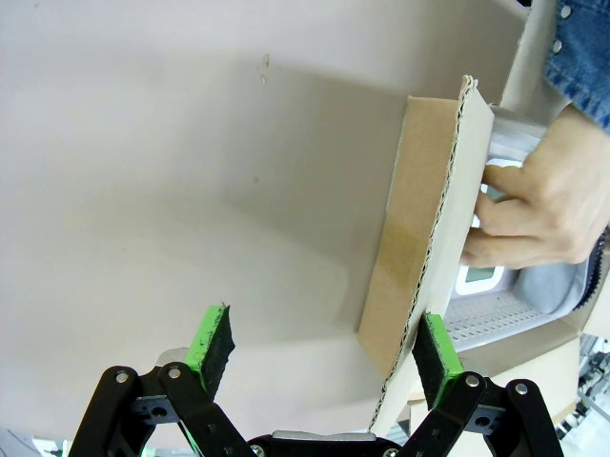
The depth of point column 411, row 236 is 0.279 m.
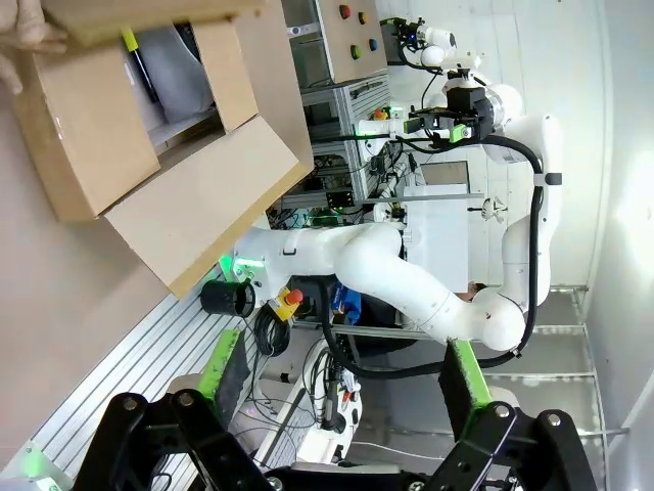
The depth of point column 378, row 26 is 2.138 m.
